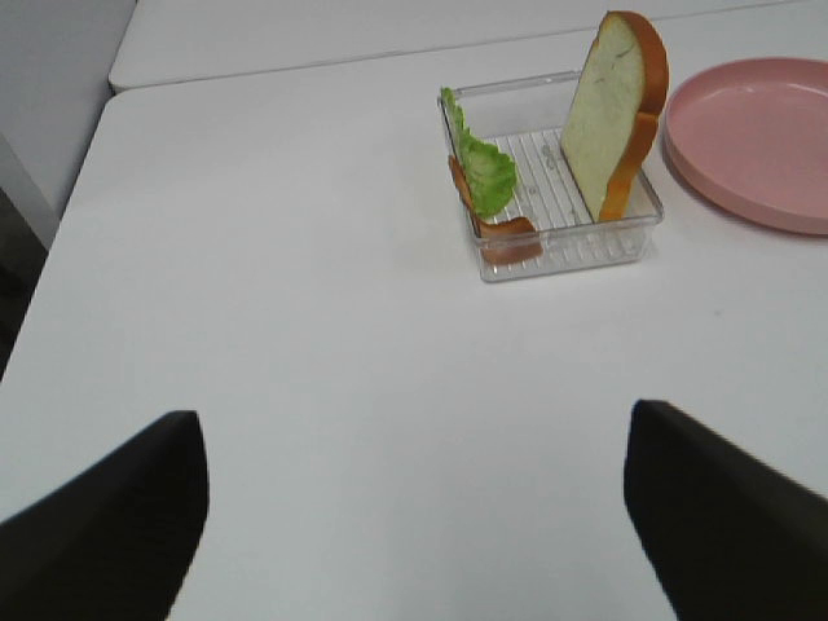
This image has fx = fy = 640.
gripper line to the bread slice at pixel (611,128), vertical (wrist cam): 1.2 centimeters up.
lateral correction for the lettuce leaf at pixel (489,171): Right.
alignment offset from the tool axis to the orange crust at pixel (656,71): 16.2 centimeters right / 5.2 centimeters up.
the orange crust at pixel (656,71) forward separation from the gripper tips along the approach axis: 33.2 centimeters.
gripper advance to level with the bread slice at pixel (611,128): 37.0 centimeters.
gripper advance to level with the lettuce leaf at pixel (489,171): 38.8 centimeters.
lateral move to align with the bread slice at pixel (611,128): 15.0 centimeters right.
